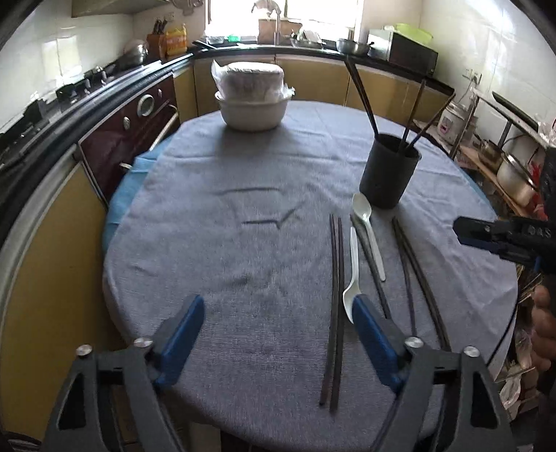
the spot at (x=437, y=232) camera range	12.4 in
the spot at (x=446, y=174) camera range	18.1 in
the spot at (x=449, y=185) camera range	16.7 in
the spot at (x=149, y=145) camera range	19.7 in
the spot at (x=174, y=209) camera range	12.3 in
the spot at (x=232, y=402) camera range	6.2 in
